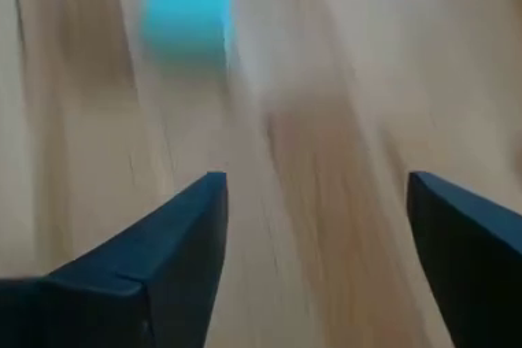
From the fingertips, the distance to the teal block comes to 86 millimeters.
